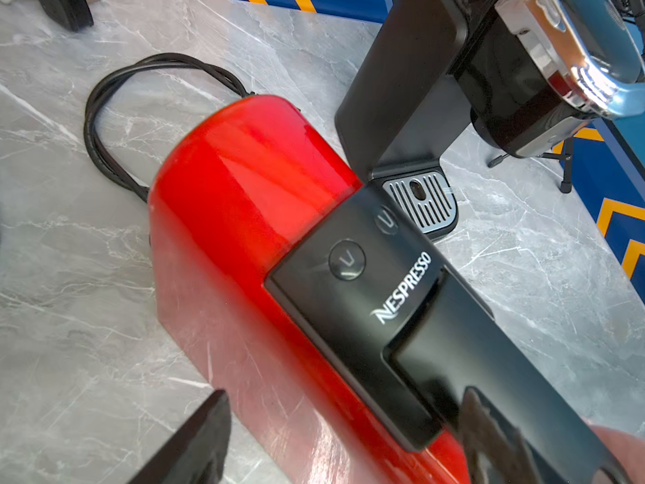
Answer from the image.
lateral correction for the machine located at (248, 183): left
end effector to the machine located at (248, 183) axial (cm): 4.8
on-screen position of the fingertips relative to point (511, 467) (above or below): above
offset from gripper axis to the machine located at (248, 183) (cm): left 3.6 / up 4.9
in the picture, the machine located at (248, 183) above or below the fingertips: above
